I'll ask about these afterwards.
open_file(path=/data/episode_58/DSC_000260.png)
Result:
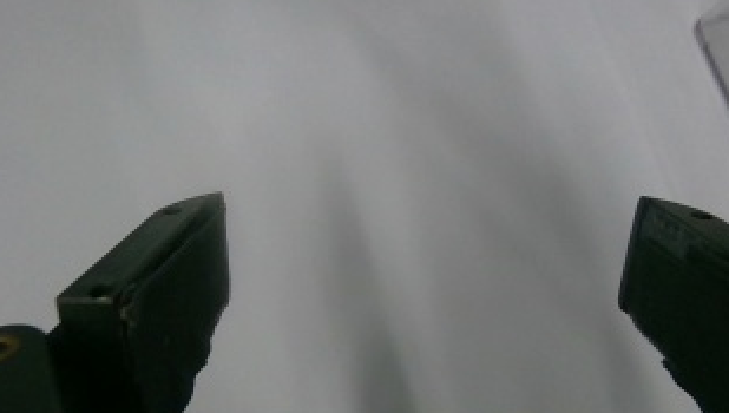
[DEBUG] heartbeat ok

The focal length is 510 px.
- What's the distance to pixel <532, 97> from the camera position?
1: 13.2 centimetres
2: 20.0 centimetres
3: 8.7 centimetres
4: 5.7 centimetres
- 2
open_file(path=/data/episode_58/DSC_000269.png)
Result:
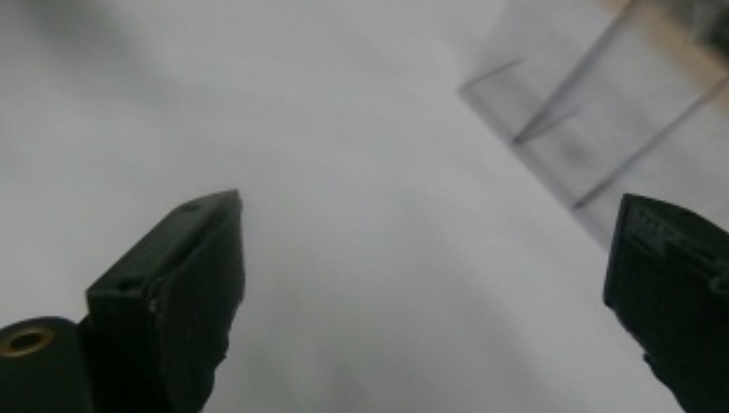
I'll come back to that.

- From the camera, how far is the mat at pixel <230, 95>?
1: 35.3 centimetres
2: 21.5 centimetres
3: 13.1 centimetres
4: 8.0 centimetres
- 2
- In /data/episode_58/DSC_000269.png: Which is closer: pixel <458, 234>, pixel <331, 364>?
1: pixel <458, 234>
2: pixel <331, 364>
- 2
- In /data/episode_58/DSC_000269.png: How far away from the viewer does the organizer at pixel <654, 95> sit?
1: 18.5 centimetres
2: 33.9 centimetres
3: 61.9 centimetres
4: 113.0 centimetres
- 1
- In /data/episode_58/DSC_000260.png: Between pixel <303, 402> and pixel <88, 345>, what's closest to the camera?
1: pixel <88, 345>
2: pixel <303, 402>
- 1
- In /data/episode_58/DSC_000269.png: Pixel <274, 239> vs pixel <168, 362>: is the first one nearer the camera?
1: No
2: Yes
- 1
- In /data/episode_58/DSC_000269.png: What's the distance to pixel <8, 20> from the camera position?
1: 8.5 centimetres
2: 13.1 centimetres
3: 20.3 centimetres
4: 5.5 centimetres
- 3
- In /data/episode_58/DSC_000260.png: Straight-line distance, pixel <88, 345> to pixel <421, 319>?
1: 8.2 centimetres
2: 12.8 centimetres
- 2
